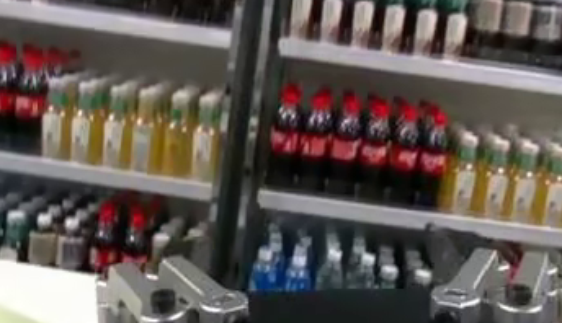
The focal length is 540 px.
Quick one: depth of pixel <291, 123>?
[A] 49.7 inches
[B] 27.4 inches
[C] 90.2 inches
[A]
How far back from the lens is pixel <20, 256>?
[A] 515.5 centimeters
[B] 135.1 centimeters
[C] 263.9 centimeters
[B]
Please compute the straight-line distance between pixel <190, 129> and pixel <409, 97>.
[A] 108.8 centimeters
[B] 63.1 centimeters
[B]
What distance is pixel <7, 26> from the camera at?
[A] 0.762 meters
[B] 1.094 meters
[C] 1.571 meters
[C]
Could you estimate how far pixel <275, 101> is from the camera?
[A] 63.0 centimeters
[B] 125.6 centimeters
[B]
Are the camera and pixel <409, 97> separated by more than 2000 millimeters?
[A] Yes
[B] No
[B]
